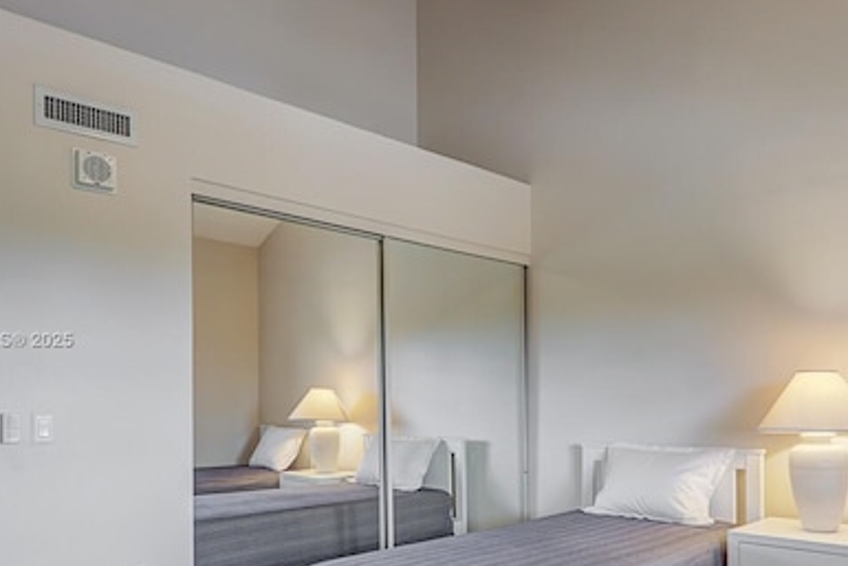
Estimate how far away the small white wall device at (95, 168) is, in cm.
298.0
